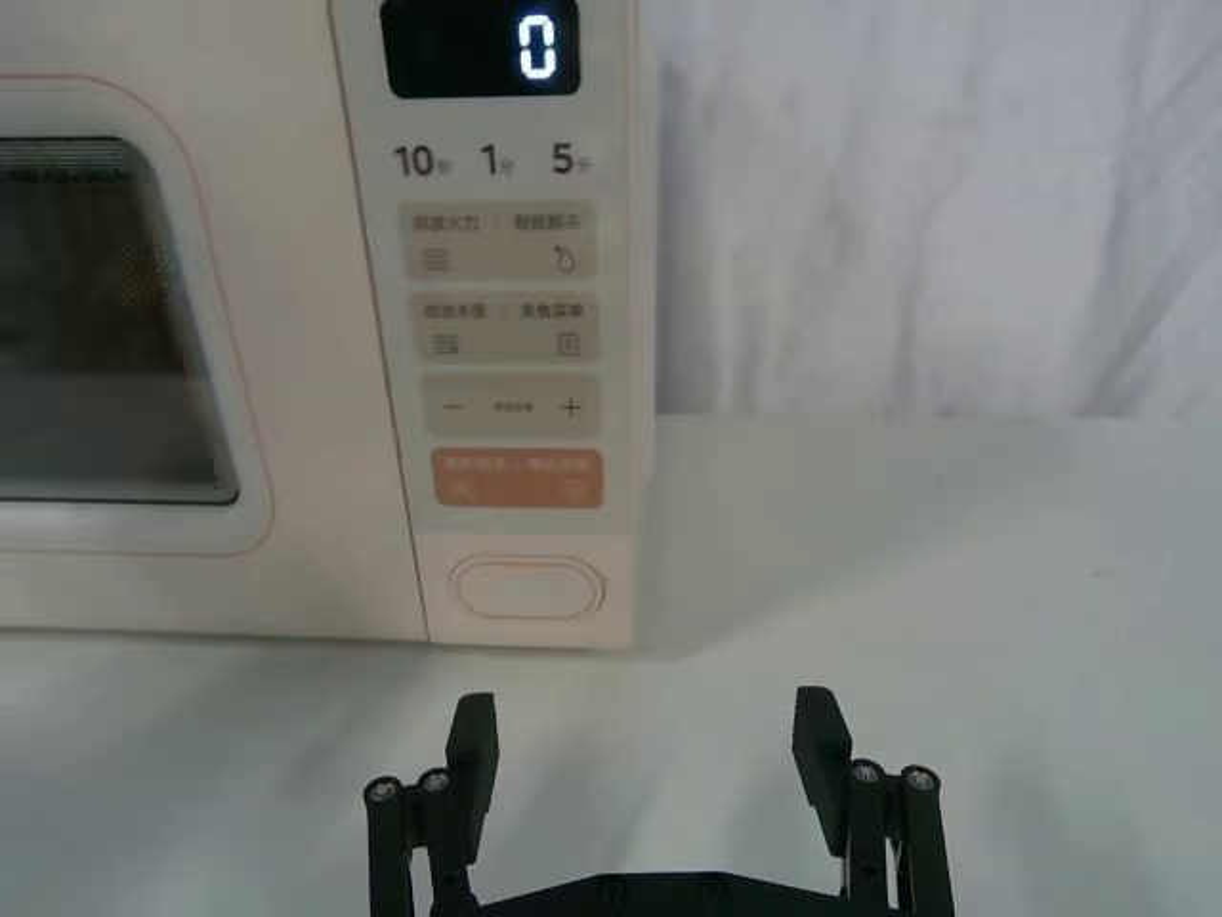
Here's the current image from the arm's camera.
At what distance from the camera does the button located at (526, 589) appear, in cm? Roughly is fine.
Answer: 28 centimeters
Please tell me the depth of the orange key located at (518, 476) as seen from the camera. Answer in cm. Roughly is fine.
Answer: 26 centimeters
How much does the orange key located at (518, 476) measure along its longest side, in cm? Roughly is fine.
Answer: 6 centimeters
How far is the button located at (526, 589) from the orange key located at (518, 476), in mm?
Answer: 47 millimeters
